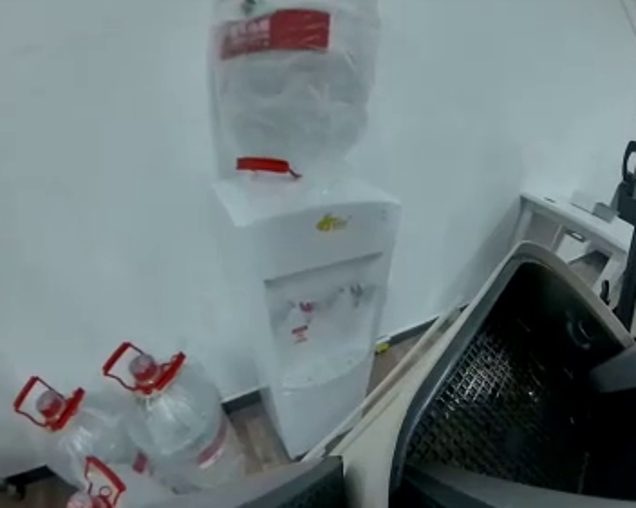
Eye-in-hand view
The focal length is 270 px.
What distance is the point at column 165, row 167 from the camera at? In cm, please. I'd say 57.5 centimetres.
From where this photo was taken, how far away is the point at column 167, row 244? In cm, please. 64.2 centimetres.
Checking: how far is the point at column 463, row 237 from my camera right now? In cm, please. The camera is 113.1 centimetres from the point at column 463, row 237.
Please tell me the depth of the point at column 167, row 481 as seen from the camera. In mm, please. About 578 millimetres from the camera.
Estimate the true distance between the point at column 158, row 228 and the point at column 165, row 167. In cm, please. Close to 13.9 centimetres.
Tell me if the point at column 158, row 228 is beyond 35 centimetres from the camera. yep
